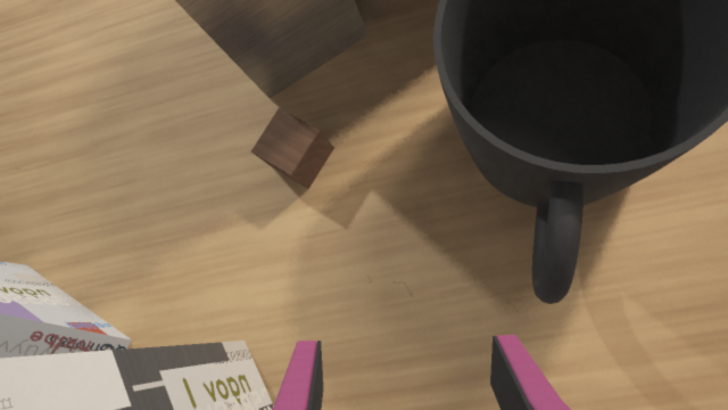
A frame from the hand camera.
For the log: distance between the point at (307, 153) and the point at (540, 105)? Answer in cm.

10.7 cm

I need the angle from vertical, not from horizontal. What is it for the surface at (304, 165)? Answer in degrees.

1°

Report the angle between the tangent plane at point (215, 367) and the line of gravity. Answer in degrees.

0°

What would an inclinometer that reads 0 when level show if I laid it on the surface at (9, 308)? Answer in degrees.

90°

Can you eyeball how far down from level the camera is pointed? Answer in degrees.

71°

